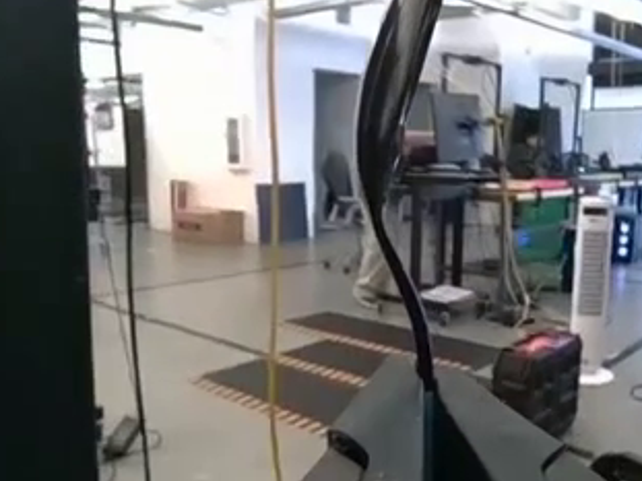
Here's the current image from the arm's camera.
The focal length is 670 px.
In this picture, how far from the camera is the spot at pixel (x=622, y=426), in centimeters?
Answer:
246.6
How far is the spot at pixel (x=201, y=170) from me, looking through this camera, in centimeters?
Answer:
582.6
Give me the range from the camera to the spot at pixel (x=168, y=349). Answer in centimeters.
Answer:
352.1
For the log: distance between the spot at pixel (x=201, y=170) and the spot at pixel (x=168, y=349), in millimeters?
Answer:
2589
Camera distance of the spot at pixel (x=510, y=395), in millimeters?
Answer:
2226
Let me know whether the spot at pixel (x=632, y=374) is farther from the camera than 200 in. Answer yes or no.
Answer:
no
